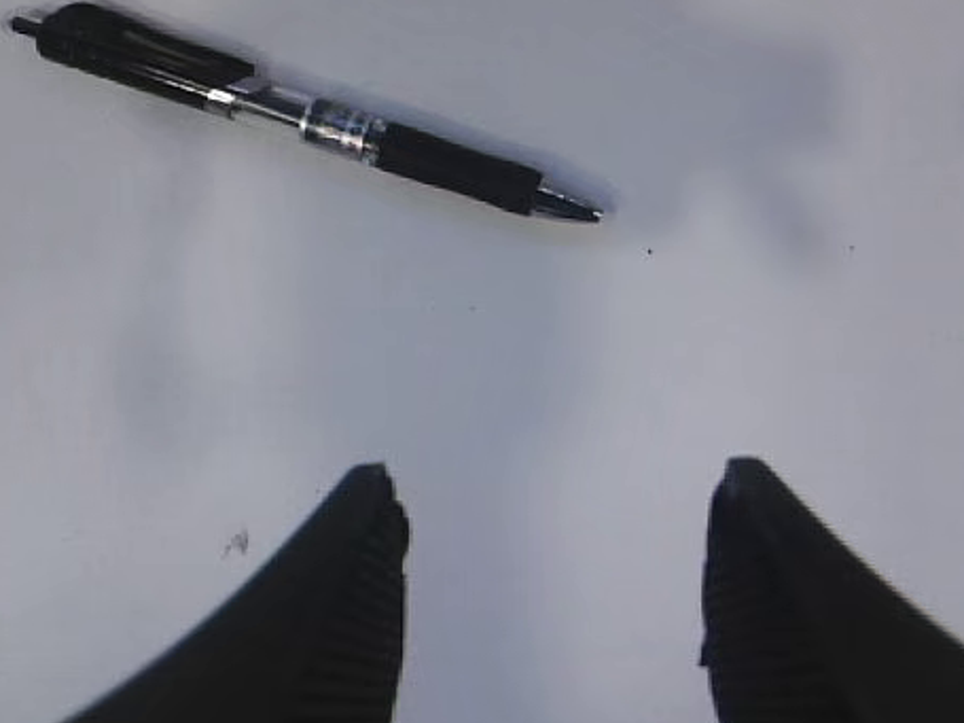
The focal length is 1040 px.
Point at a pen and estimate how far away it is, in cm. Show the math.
Position in the image: (98, 39)
Opposite edges: (24, 14), (591, 203)
Size in pixels = √((591 − 24)² + (203 − 14)²) = 598 px
Real size ≈ 14.6 cm
Distance = focal length × real size ÷ size in pixels = 1040 × 14.6 ÷ 598 = 25.4 cm
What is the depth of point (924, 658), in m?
0.078
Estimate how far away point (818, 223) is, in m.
0.245
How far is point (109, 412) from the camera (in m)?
0.266
